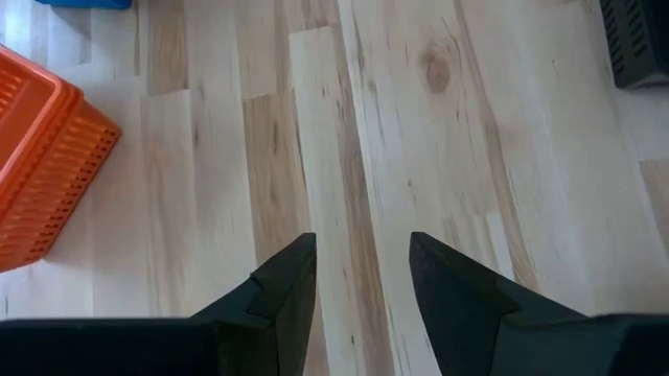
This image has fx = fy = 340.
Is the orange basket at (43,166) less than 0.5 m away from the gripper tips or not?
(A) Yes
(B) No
A

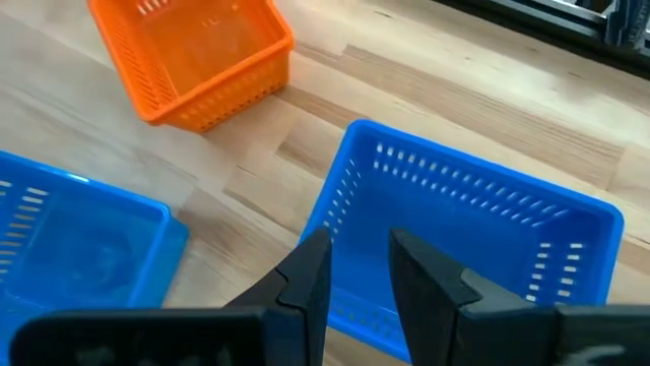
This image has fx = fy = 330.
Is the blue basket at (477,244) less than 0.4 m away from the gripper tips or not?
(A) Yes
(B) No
A

